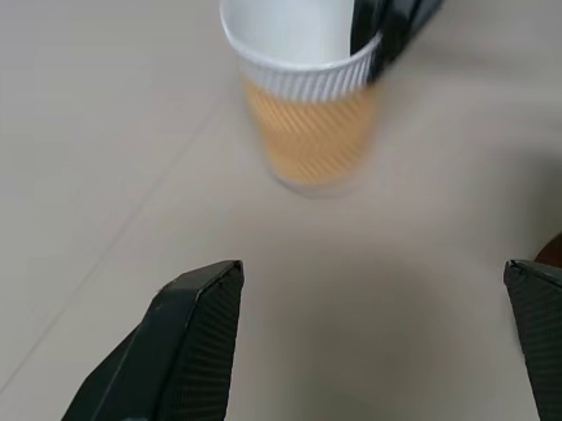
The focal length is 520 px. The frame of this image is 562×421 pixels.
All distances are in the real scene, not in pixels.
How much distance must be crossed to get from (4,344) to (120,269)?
0.236 feet

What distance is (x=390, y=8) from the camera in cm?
19.8

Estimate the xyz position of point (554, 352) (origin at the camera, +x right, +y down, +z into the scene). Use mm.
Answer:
(44, 23, 79)

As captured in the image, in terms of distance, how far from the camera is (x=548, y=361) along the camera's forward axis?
8.1 cm

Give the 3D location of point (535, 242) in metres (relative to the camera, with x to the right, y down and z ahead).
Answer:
(0.118, 0.015, 0.230)

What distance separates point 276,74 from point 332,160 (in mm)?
64

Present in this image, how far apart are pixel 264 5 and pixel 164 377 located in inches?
8.96

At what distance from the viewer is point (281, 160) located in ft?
0.898

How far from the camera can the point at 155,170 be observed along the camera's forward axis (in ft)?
1.094

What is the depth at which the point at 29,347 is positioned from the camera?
276 mm

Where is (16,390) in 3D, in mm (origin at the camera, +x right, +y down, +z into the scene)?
(-133, 91, 262)

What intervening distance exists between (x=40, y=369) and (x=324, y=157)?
0.181 metres

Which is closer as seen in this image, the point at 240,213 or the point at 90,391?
the point at 90,391

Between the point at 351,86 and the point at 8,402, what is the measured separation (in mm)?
227

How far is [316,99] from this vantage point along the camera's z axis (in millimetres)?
224

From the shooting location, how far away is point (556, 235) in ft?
0.720

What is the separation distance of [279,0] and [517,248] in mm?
166

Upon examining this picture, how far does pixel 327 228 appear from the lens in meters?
0.271

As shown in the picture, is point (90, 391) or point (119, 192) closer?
point (90, 391)

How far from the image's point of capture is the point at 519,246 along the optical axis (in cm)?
23.1
